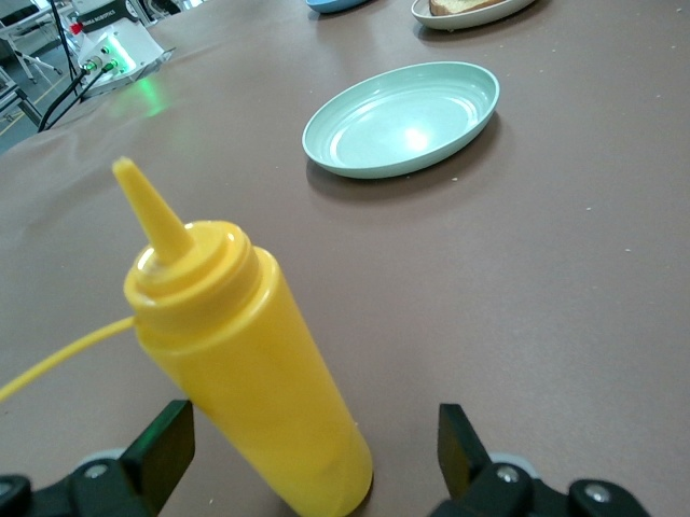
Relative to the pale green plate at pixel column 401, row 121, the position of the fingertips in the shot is lower.
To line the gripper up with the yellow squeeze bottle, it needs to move 2.1 centimetres left.
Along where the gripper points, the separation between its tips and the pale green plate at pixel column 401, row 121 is 29.3 centimetres.
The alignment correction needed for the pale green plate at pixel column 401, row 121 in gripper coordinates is 7.0 centimetres right and 17.3 centimetres up.
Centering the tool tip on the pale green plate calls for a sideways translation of 7.0 centimetres right.
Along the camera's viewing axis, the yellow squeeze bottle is 10.3 centimetres out.
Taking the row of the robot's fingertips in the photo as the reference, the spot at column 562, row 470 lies below it.
